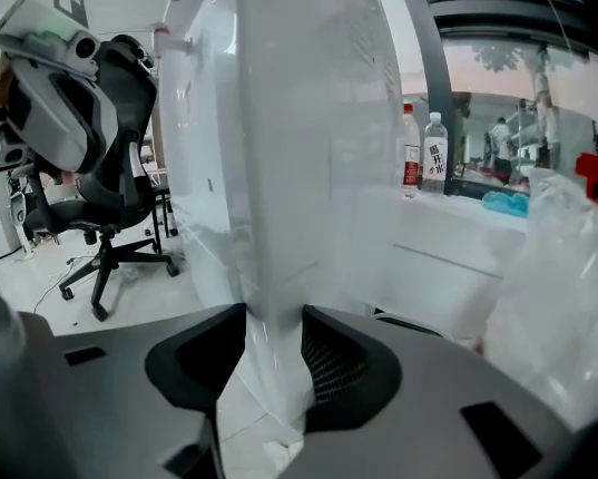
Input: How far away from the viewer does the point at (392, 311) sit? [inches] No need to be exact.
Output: The depth of the point at (392, 311) is 15 in.
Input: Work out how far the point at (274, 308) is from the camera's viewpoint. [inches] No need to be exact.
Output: The depth of the point at (274, 308) is 4 in.
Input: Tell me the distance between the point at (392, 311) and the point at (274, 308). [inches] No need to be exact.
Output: The straight-line distance between the point at (392, 311) and the point at (274, 308) is 16 in.
